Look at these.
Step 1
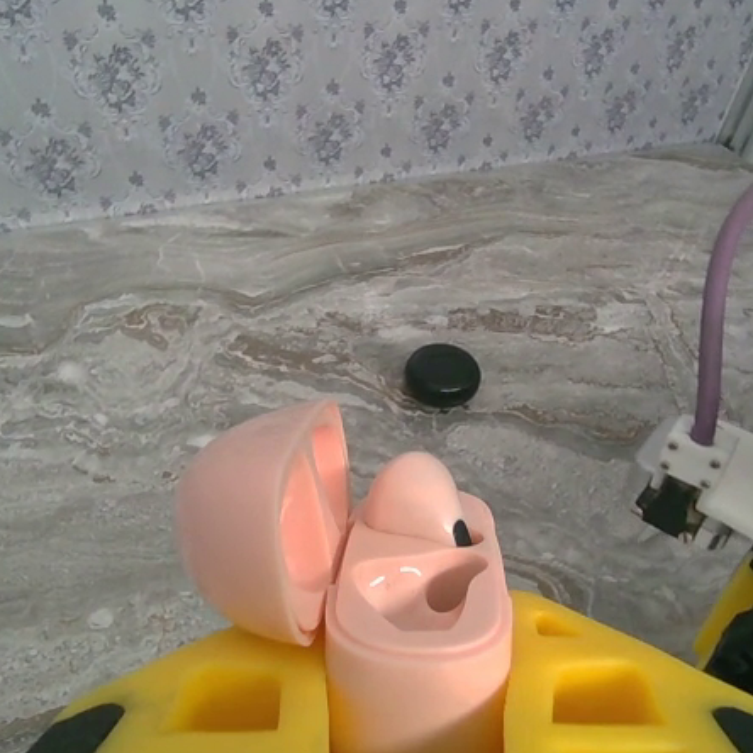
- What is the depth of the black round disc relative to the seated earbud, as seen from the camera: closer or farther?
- Farther
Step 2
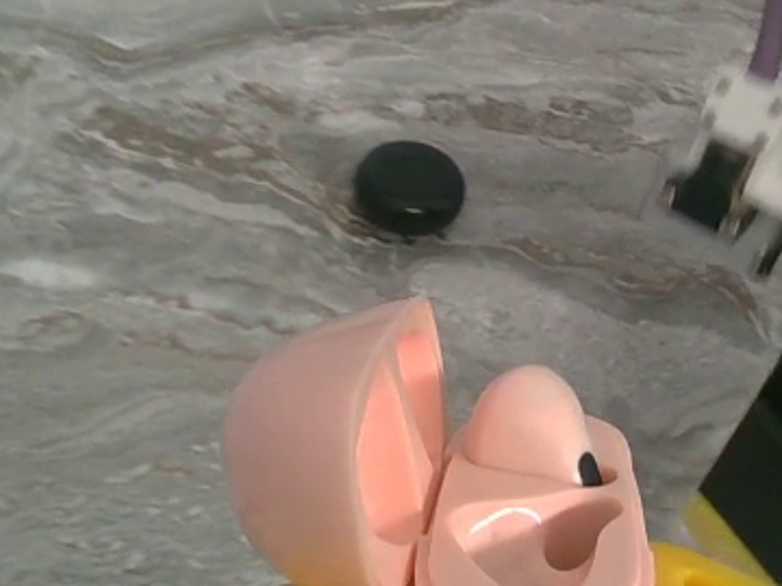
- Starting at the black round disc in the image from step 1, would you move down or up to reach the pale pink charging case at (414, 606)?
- Down
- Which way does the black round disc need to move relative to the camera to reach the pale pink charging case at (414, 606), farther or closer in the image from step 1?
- Closer
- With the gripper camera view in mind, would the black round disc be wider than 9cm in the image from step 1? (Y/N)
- N
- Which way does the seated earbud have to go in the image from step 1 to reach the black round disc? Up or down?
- Up
